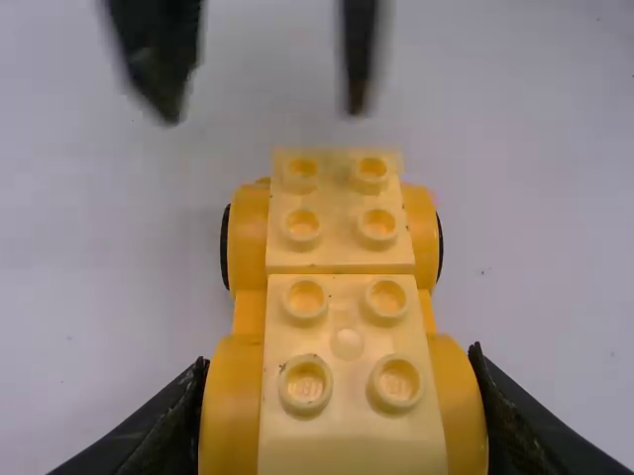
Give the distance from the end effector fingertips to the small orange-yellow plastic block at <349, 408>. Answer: 28 mm
